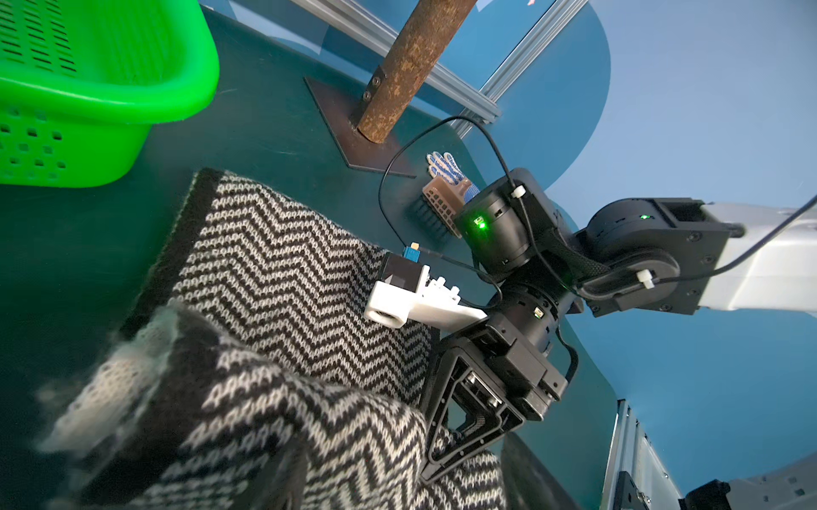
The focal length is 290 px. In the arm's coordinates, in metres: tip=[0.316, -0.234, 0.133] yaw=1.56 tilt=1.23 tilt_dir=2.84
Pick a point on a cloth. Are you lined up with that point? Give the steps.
Cloth: at (248, 268)
Where the gripper would land if lowered vertically: (278, 462)
Gap right in the picture ≈ -0.053 m
Gap up in the picture ≈ 0.101 m
Picture right, in the arm's axes = (cos(yaw), sin(yaw)) = (cos(1.56), sin(1.56)) = (0.011, 1.000)
Picture up, in the arm's axes = (-sin(yaw), cos(yaw)) = (-1.000, 0.011)
Move = gap right · picture right + gap up · picture up = -0.053 · (0.011, 1.000) + 0.101 · (-1.000, 0.011) = (-0.102, -0.052) m
Goal = tip + move = (0.316, -0.234) + (-0.102, -0.052) = (0.214, -0.286) m
Distance to move = √((-0.102)² + (-0.052)²) = 0.114 m
Lined up (within 0.02 m)? 0.114 ≥ 0.02, so no
